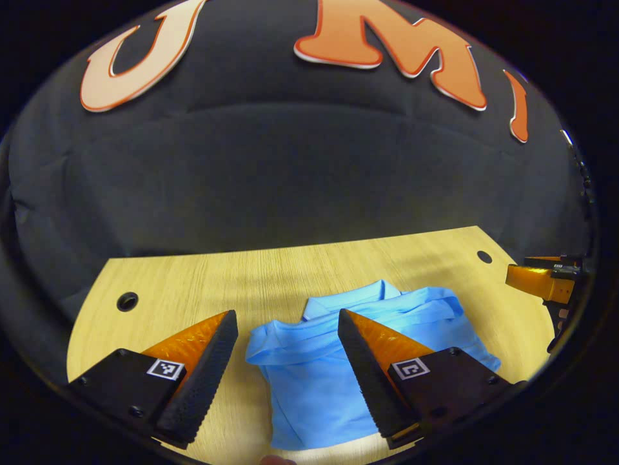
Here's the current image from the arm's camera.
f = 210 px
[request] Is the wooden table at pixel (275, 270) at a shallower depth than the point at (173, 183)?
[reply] no
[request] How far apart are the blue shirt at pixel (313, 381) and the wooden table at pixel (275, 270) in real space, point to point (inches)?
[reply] about 9.5 in
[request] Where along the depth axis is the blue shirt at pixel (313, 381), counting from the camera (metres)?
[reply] about 0.199 m
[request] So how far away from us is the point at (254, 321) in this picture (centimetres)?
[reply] about 28.5 cm
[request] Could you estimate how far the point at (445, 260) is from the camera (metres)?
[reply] about 0.425 m
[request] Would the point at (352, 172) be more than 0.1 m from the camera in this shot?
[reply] yes
